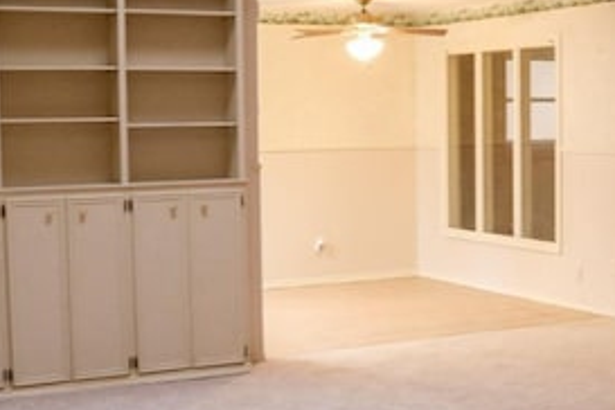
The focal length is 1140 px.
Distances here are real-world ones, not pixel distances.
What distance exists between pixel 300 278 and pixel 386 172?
130 centimetres

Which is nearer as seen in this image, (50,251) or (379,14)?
(50,251)

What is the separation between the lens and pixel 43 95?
6.55 metres

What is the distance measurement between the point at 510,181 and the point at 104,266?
171 inches

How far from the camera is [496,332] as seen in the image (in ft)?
25.4

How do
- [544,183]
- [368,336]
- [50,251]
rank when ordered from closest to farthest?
[50,251], [368,336], [544,183]

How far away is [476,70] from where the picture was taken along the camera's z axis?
9910 millimetres

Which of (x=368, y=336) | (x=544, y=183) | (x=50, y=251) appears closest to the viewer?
(x=50, y=251)

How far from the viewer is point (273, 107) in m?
10.1

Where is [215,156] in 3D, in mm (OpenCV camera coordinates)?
(-556, -294, 6991)

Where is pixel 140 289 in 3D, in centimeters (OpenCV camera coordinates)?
(-92, 47, 645)

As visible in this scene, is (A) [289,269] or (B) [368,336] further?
(A) [289,269]

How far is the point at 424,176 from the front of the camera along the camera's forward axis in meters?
10.6

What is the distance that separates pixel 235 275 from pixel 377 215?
4.05 m

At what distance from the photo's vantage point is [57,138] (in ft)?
21.6

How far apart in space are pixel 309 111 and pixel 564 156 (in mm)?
2539

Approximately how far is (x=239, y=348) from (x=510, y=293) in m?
3.43

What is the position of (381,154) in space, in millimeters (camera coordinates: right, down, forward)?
(693, -470, 10562)

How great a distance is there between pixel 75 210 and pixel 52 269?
34 centimetres

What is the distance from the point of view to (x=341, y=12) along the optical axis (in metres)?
10.0

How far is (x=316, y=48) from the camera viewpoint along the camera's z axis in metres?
10.3

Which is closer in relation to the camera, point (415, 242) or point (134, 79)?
point (134, 79)

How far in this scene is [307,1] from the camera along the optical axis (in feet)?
30.1
